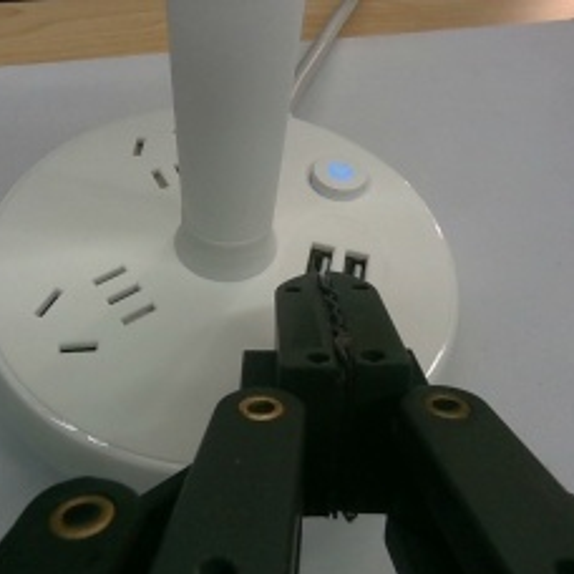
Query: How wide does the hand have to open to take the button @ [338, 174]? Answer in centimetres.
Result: Maybe 1.6 cm.
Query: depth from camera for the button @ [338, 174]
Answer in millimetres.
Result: Somewhere near 149 mm.
